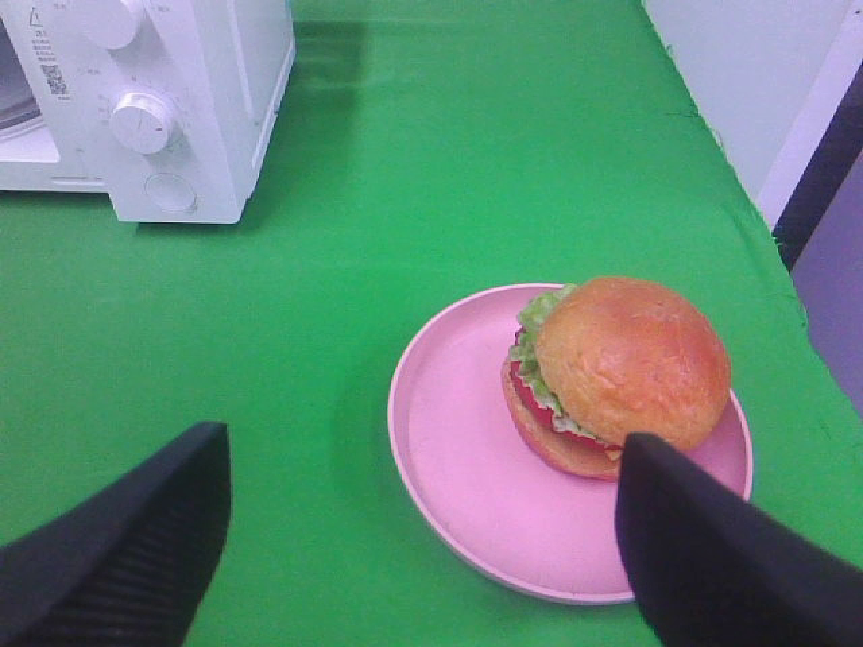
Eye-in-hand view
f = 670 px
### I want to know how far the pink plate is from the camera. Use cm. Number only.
36.0

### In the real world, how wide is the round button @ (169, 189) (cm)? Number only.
3.5

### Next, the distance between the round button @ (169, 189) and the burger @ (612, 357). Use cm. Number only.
34.5

